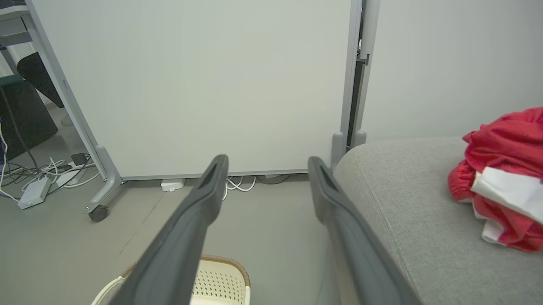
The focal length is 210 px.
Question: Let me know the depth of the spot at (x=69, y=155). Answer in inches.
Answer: 51.4in

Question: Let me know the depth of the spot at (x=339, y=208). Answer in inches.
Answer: 3.1in

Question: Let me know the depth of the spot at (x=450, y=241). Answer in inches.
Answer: 9.1in

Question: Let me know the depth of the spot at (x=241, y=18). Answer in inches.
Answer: 23.2in

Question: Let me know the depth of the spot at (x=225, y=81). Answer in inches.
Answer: 26.9in

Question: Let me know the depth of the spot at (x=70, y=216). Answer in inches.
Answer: 32.7in

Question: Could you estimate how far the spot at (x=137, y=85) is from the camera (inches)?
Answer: 27.5in

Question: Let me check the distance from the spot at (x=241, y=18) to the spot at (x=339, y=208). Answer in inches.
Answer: 26.0in

